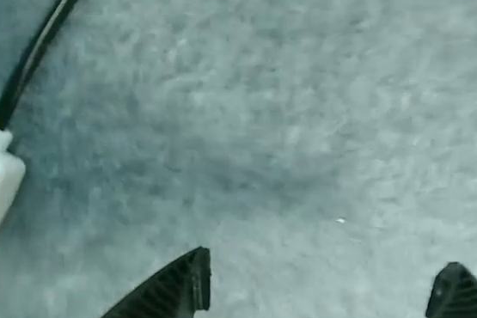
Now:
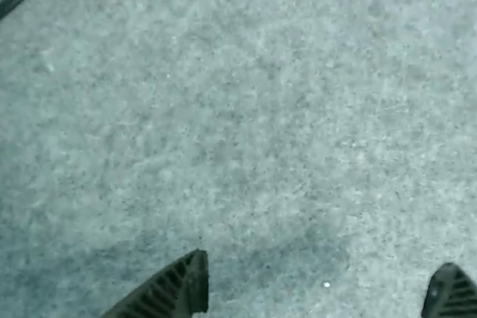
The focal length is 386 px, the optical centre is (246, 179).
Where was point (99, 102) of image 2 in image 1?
[128, 2]
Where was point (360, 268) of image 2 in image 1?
[378, 210]
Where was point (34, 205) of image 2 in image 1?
[63, 112]
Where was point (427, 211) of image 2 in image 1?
[460, 163]
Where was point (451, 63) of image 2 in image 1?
out of view
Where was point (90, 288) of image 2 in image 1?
[119, 198]
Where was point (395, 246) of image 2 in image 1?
[418, 193]
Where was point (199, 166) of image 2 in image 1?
[232, 89]
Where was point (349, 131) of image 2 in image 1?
[401, 67]
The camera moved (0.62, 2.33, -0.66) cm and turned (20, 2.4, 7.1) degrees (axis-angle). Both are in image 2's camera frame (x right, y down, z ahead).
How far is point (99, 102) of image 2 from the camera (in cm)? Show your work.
Same point in image 1: (128, 2)
Lens distortion: small
Corrected for the turn = (128, 2) rotated by (-20, -2.4, -7.1) degrees = (109, 161)
Shift in y = 161 - 102 = 59 px
Pixels from centre = 161 - 179 = -18 px
Depth = (focal length * move down - pixels from centre * move ahead) / shift = (386 * 2.33 - (-18) * (-0.66)) / 59 = (899.38 - 11.88) / 59 = 887.5 / 59 = 15.0 cm
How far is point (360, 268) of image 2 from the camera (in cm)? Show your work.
Same point in image 1: (378, 210)
Lens distortion: small
Corrected for the turn = (378, 210) rotated by (-20, -2.4, -7.1) degrees = (382, 336)
Shift in y = 336 - 268 = 68 px
Pixels from centre = 336 - 179 = 157 px
Depth = (focal length * move down - pixels from centre * move ahead) / shift = (386 * 2.33 - 157 * (-0.66)) / 68 = (899.38 - (-103.62)) / 68 = 1003 / 68 = 14.8 cm
